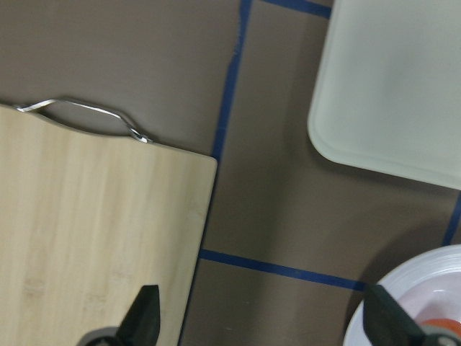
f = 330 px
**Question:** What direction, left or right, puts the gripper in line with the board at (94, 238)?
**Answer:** left

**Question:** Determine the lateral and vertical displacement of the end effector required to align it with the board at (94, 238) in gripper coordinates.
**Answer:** left by 14.6 cm / down by 2.2 cm

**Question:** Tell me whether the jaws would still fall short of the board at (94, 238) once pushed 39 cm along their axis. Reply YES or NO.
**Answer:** NO

